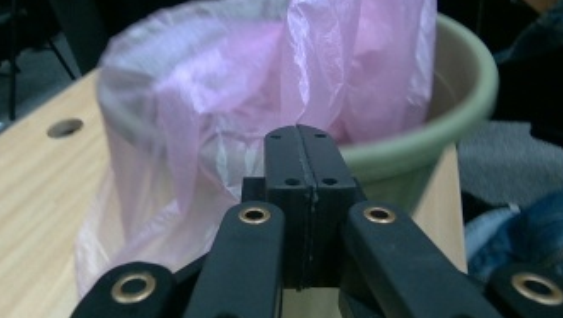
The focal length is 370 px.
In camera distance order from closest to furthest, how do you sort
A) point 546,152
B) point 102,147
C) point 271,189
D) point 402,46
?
point 271,189, point 402,46, point 102,147, point 546,152

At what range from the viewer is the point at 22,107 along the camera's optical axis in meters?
1.805

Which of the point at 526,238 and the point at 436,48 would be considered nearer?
the point at 436,48

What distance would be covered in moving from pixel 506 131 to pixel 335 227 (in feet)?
5.456

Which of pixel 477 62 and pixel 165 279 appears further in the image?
pixel 477 62

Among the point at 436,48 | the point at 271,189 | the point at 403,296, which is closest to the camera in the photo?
the point at 403,296

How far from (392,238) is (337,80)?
11.8cm

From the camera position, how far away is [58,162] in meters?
0.454

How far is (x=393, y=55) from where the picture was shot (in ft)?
0.607

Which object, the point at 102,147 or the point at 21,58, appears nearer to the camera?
the point at 102,147

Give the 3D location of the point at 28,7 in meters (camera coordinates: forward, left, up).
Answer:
(1.769, 1.271, 0.760)

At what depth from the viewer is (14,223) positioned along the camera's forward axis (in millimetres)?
376

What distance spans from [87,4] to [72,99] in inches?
41.57

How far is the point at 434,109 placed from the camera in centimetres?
24.2

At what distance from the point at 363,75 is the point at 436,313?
151 millimetres

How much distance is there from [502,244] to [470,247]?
2.9 centimetres

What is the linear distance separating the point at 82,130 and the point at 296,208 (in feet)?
1.681

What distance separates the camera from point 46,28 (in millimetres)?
2239

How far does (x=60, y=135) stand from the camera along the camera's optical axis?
0.500 meters

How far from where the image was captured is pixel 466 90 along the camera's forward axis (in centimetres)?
19.8

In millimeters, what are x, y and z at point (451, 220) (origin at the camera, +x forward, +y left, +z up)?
(369, -166, -60)

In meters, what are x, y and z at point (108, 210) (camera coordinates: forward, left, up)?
(0.381, 0.183, -0.054)

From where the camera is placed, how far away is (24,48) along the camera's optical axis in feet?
7.394
